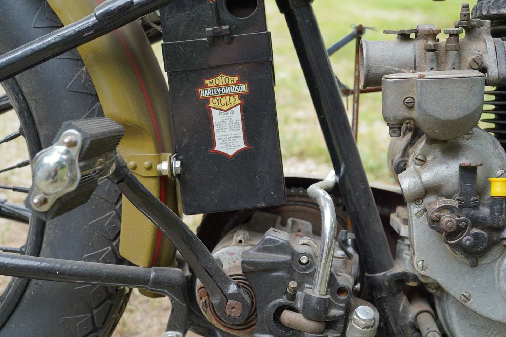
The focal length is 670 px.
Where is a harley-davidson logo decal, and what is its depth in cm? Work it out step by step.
Location: (225, 112)
Opposite edges: (220, 73), (231, 157)
Apparent span = √((231 - 220)² + (157 - 73)²) = 85 px
Physical span ≈ 8.7 cm
Depth = focal length × physical span / apparent span = 670 × 8.7 / 85 = 68.6 cm
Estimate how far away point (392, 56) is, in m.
0.679
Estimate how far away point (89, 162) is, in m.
0.575
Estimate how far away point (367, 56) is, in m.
0.680
